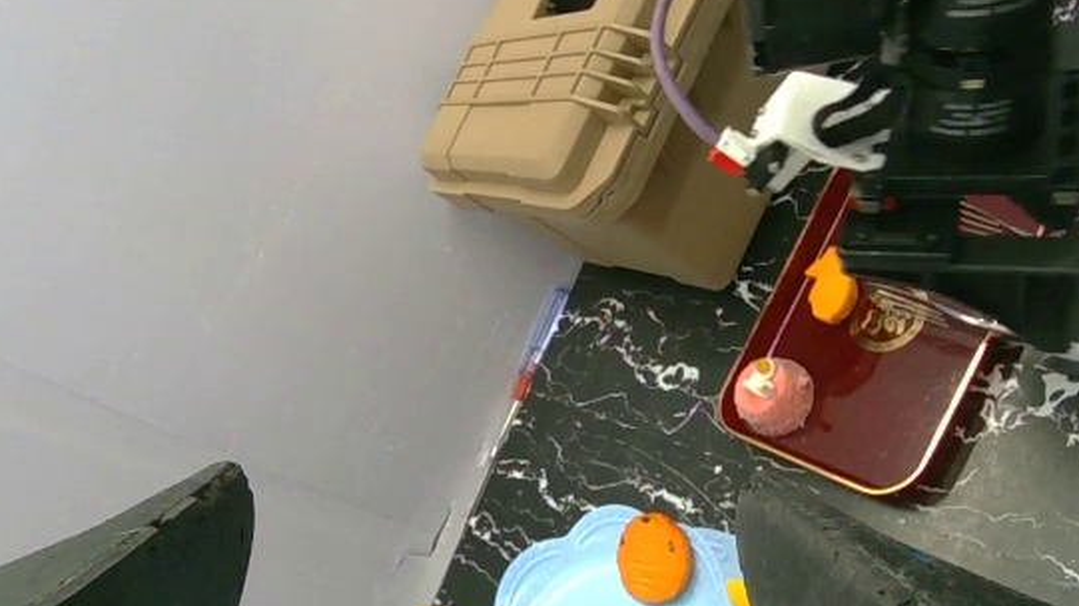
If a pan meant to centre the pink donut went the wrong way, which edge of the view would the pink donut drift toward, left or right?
right
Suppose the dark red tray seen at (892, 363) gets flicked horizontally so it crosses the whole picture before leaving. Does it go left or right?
left
